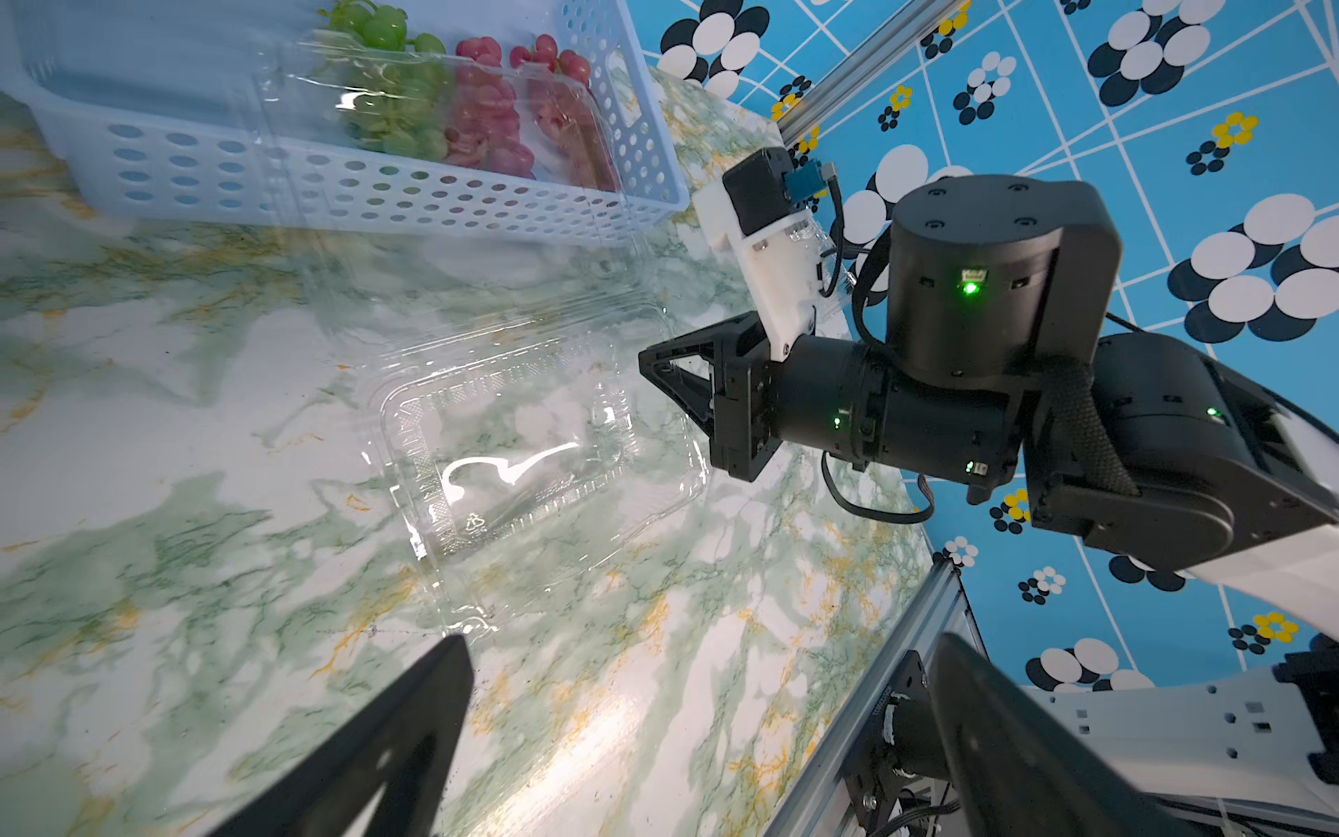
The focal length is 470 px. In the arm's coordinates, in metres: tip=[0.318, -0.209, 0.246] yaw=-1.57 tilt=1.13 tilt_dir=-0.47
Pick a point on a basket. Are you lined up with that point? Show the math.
Basket: pixel (141, 94)
Where the gripper would land if lowered straight down: (388, 652)
Gap right in the picture ≈ -0.175 m
Gap up in the picture ≈ 0.236 m
Picture right, in the arm's axes = (cos(yaw), sin(yaw)) = (cos(-1.57), sin(-1.57)) = (0.001, -1.000)
Picture up, in the arm's axes = (-sin(yaw), cos(yaw)) = (1.000, 0.001)
Move = gap right × picture right + gap up × picture up = -0.175 × (0.001, -1.000) + 0.236 × (1.000, 0.001) = (0.236, 0.175) m
Target = tip + move = (0.318, -0.209) + (0.236, 0.175) = (0.554, -0.034) m
Length of the move = √(0.236² + 0.175²) = 0.294 m
Lined up (within 0.02 m)? 0.294 ≥ 0.02, so no
